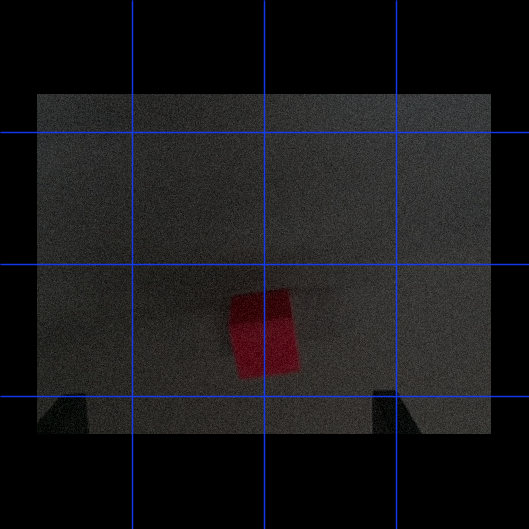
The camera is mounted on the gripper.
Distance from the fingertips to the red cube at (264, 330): 3.8 inches.
